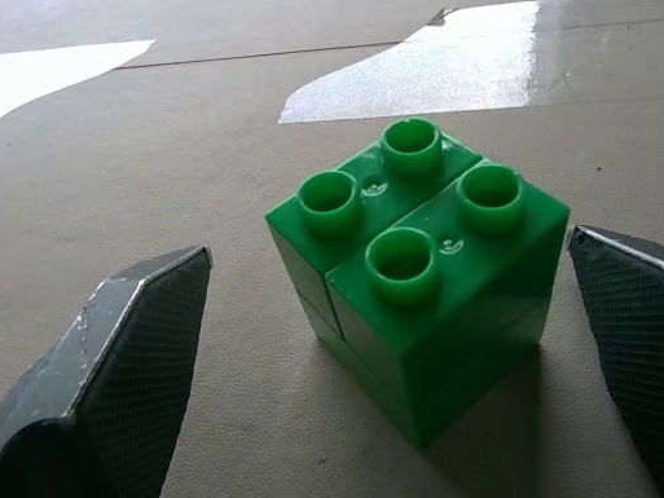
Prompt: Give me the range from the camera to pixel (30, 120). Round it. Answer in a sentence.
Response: The camera is separated from pixel (30, 120) by 20 cm.

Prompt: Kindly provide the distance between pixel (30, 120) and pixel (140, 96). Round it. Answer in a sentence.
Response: Between pixel (30, 120) and pixel (140, 96), the distance is 5 cm.

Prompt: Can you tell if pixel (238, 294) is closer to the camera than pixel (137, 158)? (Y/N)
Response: Y

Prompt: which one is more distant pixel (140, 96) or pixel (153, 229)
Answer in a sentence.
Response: When pixel (140, 96) and pixel (153, 229) are compared by camera distance, the farther is pixel (140, 96).

